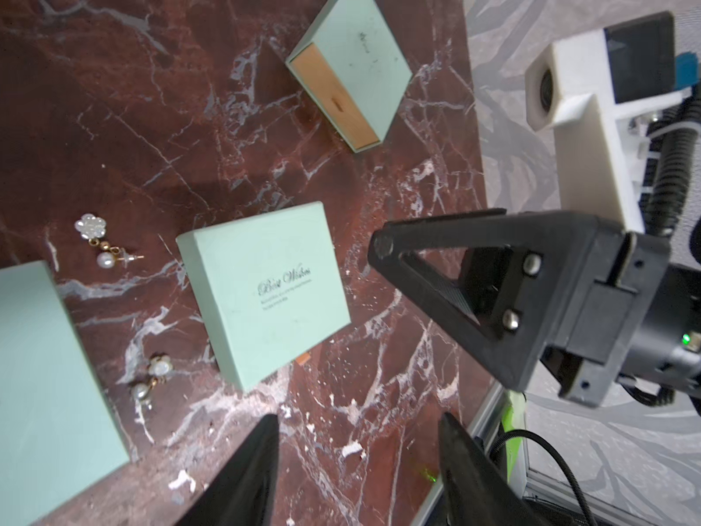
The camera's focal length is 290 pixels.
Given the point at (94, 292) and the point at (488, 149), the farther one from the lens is the point at (488, 149).
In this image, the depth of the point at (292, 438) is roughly 24.2 centimetres.
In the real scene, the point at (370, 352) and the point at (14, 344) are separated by 25.1 centimetres, point to point.
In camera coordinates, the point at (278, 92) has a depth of 23.2 centimetres.
